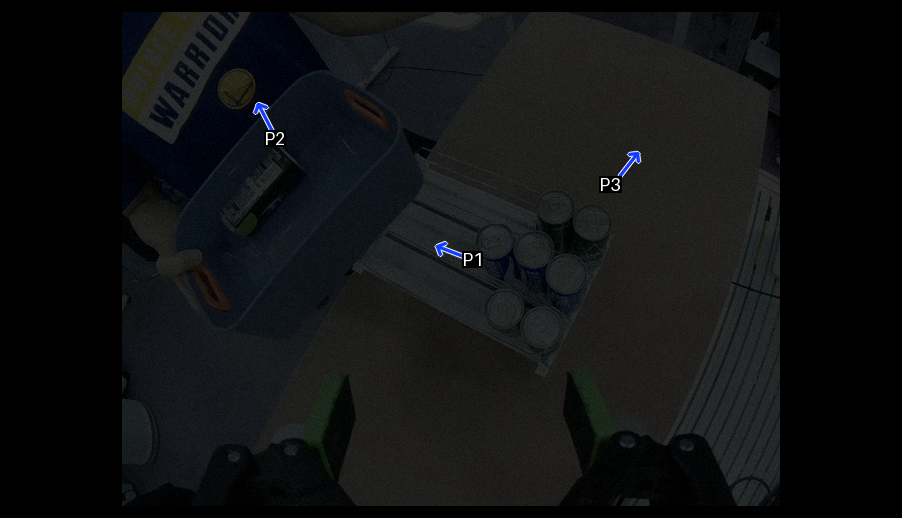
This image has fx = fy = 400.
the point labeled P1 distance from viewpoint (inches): 27
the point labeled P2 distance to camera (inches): 22
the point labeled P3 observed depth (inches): 26
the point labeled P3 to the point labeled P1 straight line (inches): 16
